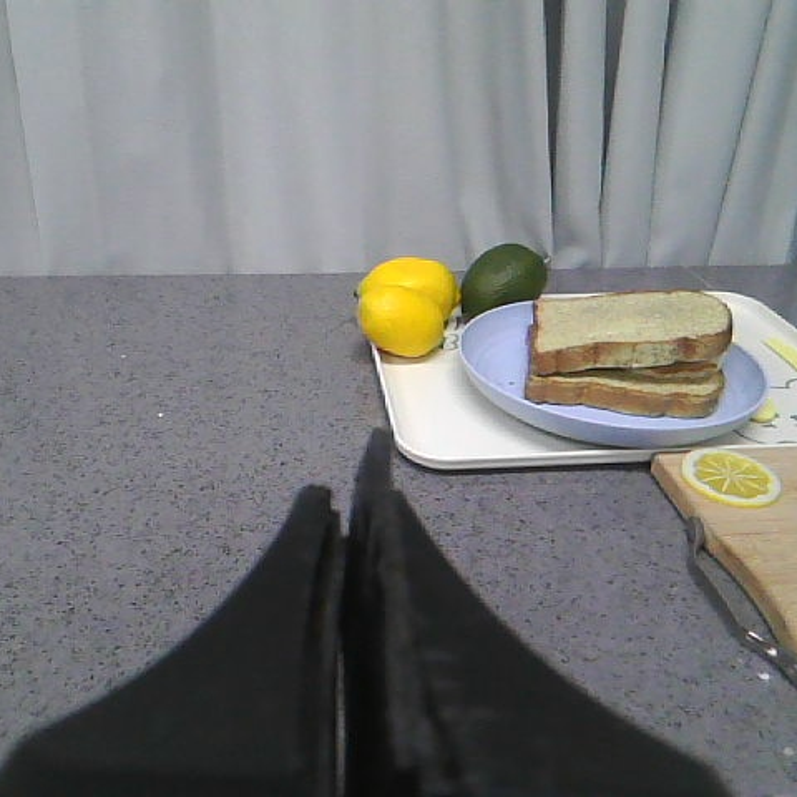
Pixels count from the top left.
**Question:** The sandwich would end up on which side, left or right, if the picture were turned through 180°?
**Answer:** left

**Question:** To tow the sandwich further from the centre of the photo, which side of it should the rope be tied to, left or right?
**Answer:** right

